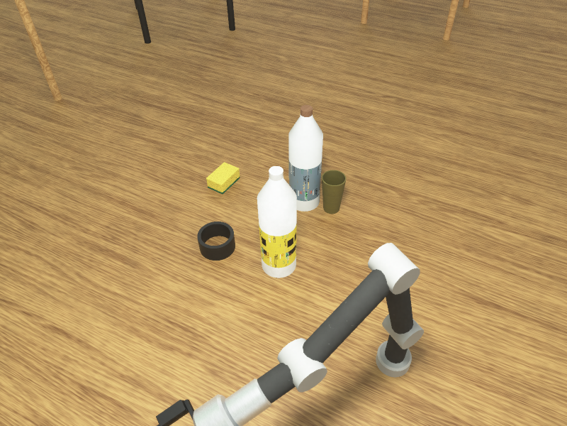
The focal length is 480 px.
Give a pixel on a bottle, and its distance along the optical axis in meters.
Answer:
(305, 160), 1.230 meters

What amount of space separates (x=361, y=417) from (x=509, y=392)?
1.032ft

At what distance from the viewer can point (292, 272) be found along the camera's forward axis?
3.963ft

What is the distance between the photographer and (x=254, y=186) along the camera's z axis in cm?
143.8

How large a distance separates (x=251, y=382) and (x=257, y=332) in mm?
353

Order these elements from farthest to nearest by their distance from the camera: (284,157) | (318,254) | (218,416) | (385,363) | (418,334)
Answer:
1. (284,157)
2. (318,254)
3. (385,363)
4. (418,334)
5. (218,416)

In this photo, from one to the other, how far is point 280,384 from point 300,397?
29.0 centimetres

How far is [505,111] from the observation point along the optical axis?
1696mm

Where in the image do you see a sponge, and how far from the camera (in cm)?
(223,177), 140.8 cm

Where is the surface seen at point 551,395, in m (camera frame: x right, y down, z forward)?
(0.545, 0.372, 0.979)

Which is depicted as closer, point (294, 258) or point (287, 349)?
point (287, 349)

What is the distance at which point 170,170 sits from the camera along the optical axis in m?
1.50

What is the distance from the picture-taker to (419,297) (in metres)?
1.15

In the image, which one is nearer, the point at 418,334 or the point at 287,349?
the point at 287,349

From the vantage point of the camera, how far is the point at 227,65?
76.95 inches

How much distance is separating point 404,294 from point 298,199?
23.66 inches

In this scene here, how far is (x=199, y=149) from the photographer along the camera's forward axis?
1568 mm

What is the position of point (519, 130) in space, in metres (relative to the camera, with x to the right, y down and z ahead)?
(0.796, -0.278, 1.618)

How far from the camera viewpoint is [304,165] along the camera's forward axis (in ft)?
4.08
